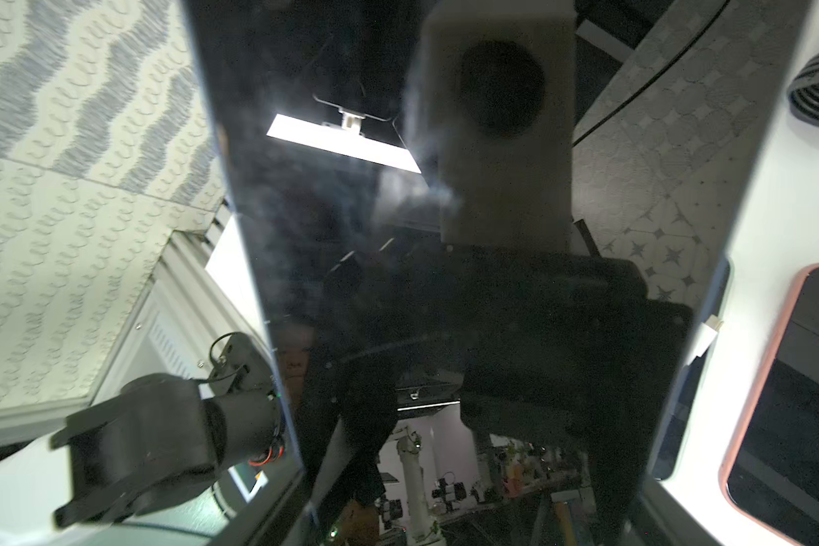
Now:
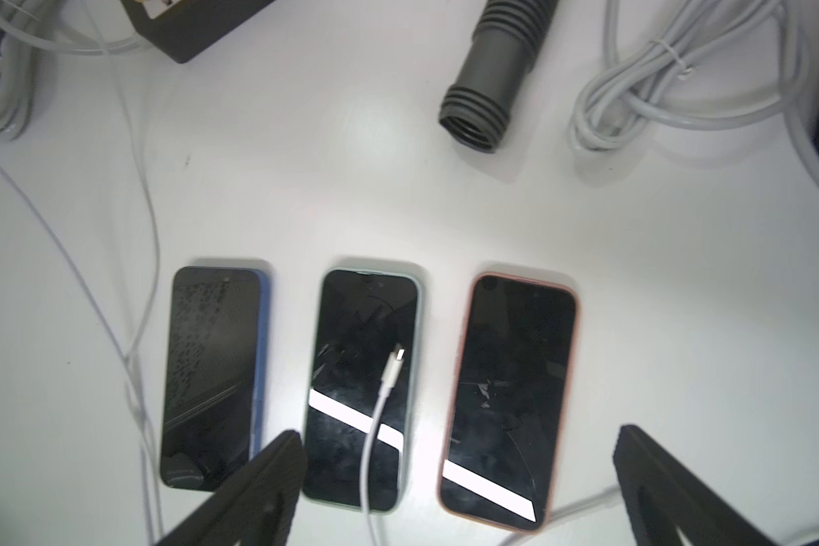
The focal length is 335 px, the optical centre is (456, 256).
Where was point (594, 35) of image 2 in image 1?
out of view
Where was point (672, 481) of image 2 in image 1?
on the gripper
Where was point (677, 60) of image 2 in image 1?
out of view
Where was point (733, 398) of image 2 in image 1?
out of view
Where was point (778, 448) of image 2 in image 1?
out of view
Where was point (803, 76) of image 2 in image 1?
out of view
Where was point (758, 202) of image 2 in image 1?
out of view
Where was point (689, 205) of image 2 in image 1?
out of view
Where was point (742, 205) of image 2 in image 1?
out of view
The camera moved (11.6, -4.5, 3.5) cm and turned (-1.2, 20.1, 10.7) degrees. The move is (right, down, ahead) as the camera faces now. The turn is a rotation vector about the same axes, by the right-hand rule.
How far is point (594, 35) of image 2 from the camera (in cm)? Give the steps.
Same point in image 1: out of view, so can't triangulate
Depth by eye ≈ 24.8 cm
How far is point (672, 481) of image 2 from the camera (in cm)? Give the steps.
Same point in image 1: it moves with the camera, so can't triangulate
Depth by eye ≈ 7.2 cm
